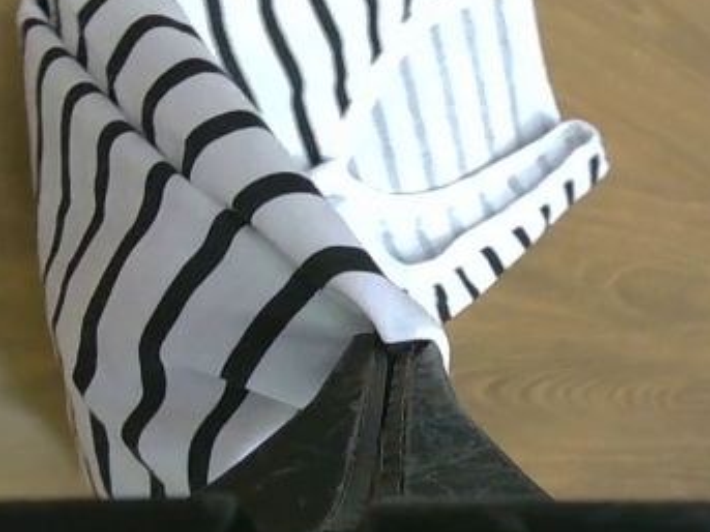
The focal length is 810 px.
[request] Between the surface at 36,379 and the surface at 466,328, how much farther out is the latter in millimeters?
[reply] by 120 mm
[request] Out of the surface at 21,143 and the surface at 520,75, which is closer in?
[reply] The surface at 21,143 is in front.
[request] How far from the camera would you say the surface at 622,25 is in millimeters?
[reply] The depth is 394 mm.
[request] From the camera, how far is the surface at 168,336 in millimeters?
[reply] That's 184 mm.
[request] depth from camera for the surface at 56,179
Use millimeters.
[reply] It's roughly 221 mm from the lens.
